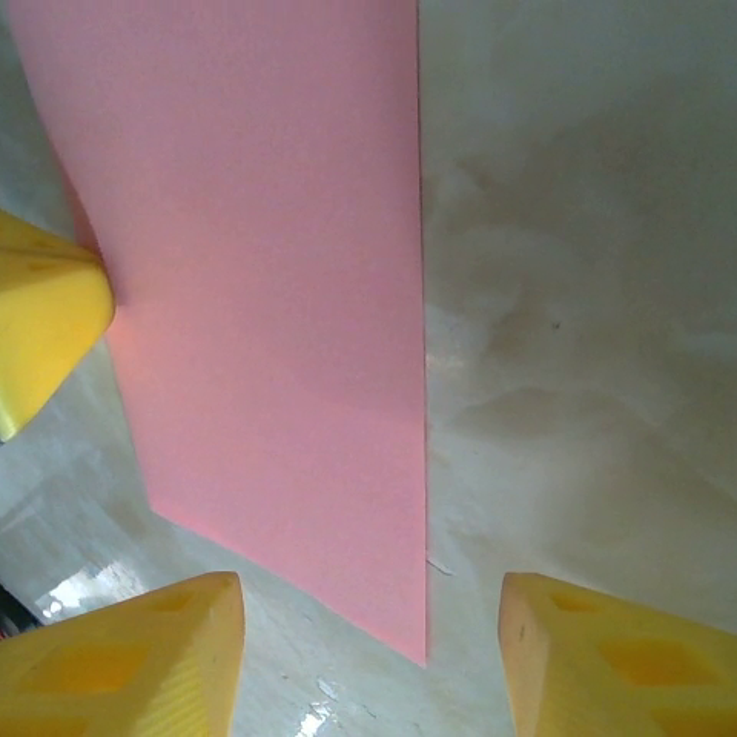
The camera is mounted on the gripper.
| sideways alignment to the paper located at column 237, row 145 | left: 0.023 m |
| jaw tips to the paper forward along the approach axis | 0.041 m |
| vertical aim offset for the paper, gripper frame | up: 0.063 m |
